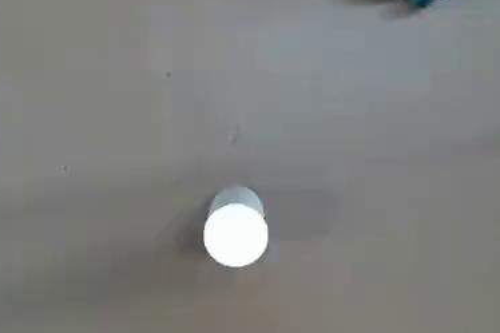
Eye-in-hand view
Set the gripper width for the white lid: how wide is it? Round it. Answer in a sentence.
The true width of the white lid is 0.06m.
